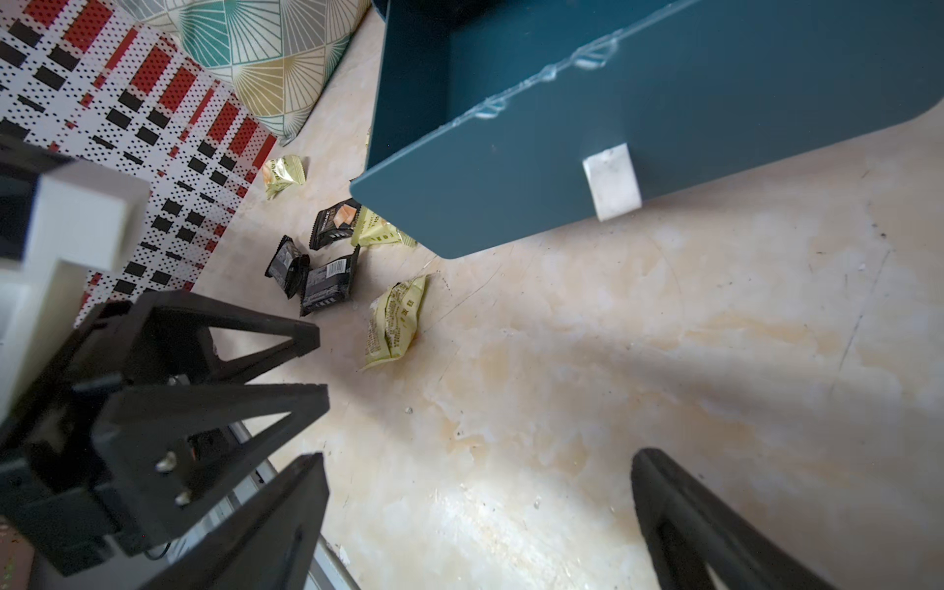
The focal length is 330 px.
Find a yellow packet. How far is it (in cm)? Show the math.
Position in the image: (395, 308)
Opposite edges: (370, 316), (416, 326)
Size in pixels = √((416 - 370)² + (326 - 316)²) = 47 px
True size ≈ 3.7 cm
Depth = focal length · true size / size in pixels = 330 · 3.7 / 47 = 26.0 cm
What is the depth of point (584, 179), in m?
0.13
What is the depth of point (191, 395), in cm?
13.7
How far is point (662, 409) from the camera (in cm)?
17.5
